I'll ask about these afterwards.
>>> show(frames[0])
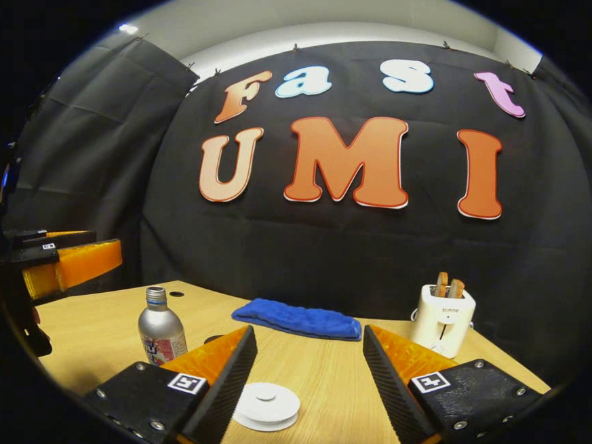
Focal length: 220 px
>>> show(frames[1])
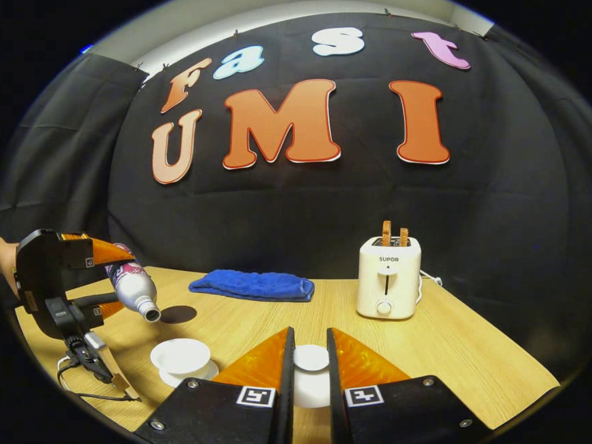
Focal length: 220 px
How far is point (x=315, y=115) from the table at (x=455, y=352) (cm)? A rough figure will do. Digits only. 69
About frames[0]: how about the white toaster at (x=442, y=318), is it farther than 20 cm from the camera Yes.
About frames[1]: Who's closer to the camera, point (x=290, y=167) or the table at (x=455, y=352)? table at (x=455, y=352)
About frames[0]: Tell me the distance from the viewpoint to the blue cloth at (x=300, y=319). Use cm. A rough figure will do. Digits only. 53
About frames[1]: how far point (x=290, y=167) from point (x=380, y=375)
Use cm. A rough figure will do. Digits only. 59
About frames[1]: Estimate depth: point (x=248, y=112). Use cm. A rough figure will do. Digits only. 62
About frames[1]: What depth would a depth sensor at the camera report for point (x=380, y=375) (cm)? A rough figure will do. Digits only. 7
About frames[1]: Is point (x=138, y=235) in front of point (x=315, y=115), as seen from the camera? No.
